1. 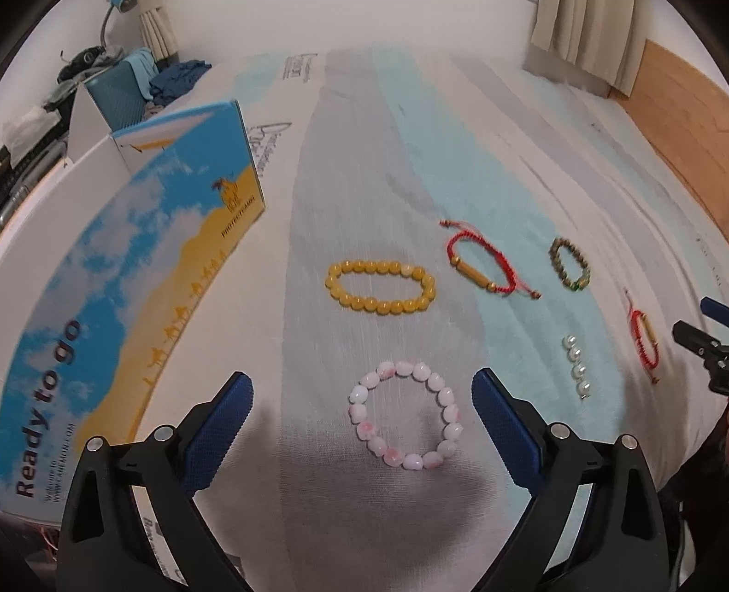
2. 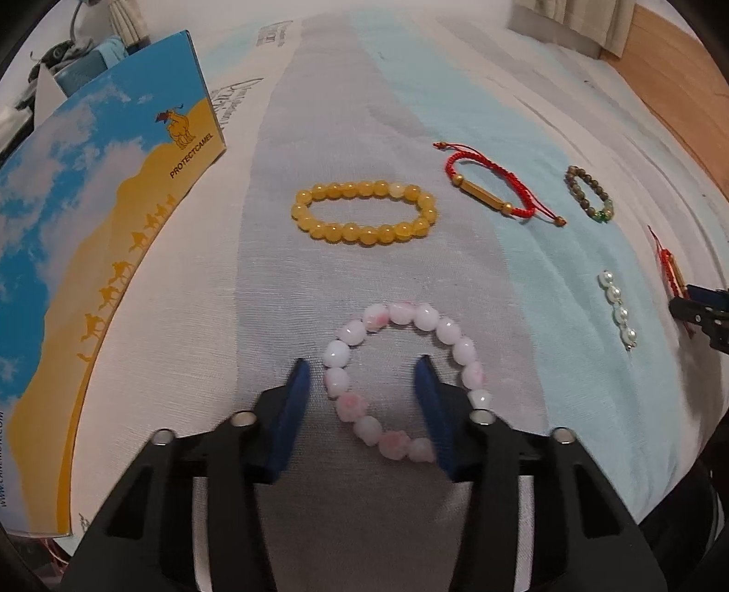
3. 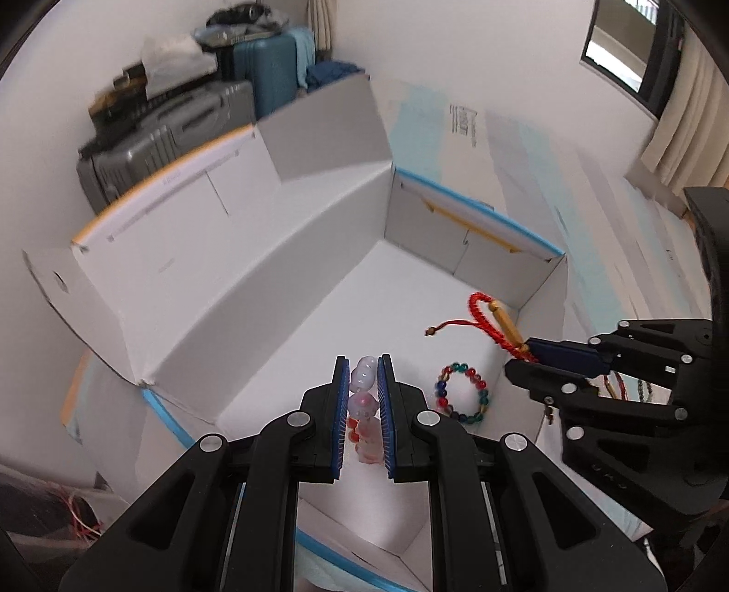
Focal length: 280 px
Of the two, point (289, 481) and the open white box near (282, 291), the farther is the open white box near (282, 291).
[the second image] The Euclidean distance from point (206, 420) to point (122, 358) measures 7 cm.
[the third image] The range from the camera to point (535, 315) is 28 cm.
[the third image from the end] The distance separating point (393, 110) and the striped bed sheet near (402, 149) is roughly 18 cm.
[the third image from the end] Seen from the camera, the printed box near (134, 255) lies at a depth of 13 cm.
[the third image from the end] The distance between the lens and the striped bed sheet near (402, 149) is 35 cm.
